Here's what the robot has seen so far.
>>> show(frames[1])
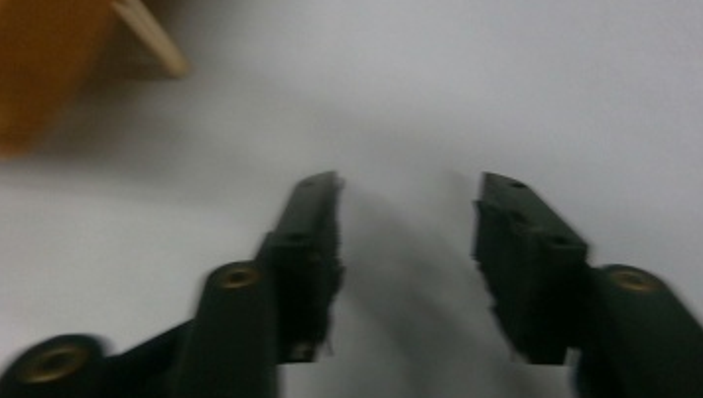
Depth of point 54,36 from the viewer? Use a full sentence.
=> Seen from the camera, point 54,36 lies at a depth of 8.5 cm.
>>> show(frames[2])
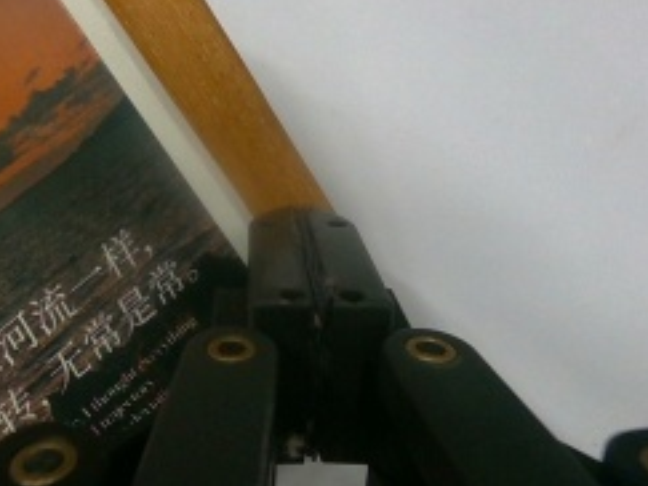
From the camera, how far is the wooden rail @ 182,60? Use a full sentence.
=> The wooden rail @ 182,60 appears at a camera distance of 9.9 cm.
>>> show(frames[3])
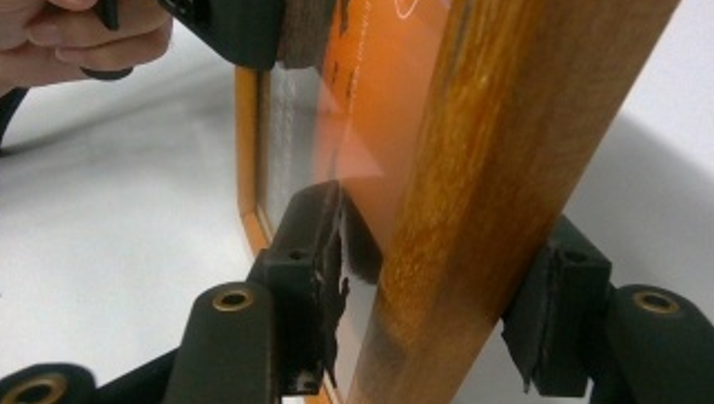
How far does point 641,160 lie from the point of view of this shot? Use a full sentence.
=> Point 641,160 appears at a camera distance of 17.8 cm.
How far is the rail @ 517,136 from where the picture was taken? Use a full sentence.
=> Along the camera's viewing axis, the rail @ 517,136 is 5.3 cm out.
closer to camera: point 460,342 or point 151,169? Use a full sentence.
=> Of the two, point 460,342 and point 151,169, the one nearest the camera is point 460,342.
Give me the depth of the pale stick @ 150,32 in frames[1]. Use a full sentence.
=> In camera coordinates, the pale stick @ 150,32 in frames[1] has a depth of 13.5 cm.
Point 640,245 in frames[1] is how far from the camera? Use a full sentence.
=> From where the picture was taken, point 640,245 in frames[1] is about 11.6 cm away.
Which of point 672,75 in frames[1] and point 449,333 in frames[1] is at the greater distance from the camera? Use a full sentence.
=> Out of point 672,75 in frames[1] and point 449,333 in frames[1], the one further from the camera is point 672,75 in frames[1].
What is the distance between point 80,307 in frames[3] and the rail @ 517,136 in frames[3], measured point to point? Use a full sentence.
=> A string stretched from point 80,307 in frames[3] to the rail @ 517,136 in frames[3] would measure 22.6 cm.
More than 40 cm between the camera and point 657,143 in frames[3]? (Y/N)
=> N.
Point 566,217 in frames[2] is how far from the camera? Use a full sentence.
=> Point 566,217 in frames[2] sits 15.7 cm from the camera.
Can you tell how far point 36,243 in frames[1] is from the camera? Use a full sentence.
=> Seen from the camera, point 36,243 in frames[1] lies at a depth of 12.0 cm.
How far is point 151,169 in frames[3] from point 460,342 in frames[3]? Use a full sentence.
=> Between point 151,169 in frames[3] and point 460,342 in frames[3], the distance is 23.1 cm.
